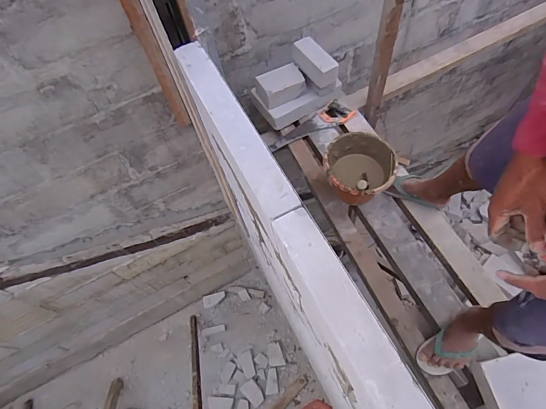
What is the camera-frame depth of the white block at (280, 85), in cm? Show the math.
Opposite edges: (258, 96), (303, 75)
Physical size across the line of sight ~ 19.7 cm
Size in pixels = sqrt((303 - 258)**2 + (96 - 75)**2) = 50 px
Focal length ~ 340 px
Distance from the camera = focal length * physical size / size in pixels = 340 * 19.7 / 50 = 134.0 cm
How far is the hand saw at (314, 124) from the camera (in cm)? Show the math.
Opposite edges: (272, 151), (350, 107)
Physical size across the line of sight ~ 37.8 cm
Size in pixels = sqrt((350 - 272)**2 + (151 - 107)**2) = 90 px
Distance from the camera = focal length * physical size / size in pixels = 340 * 37.8 / 90 = 142.8 cm
